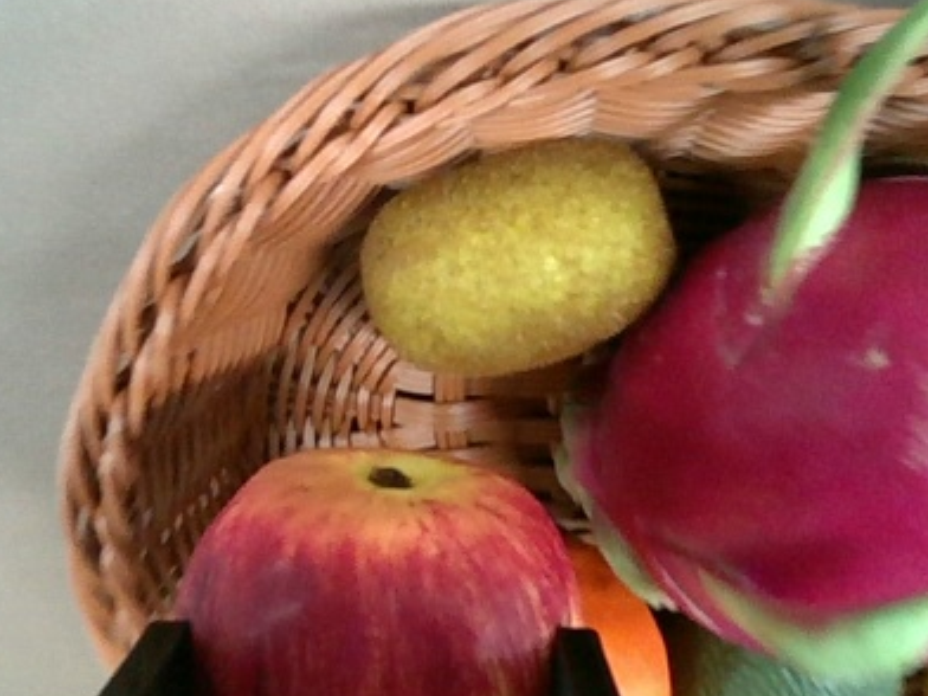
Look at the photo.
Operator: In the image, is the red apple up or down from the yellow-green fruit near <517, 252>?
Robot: down
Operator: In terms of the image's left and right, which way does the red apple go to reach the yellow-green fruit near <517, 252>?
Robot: right
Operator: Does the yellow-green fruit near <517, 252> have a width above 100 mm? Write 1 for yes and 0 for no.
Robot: 0
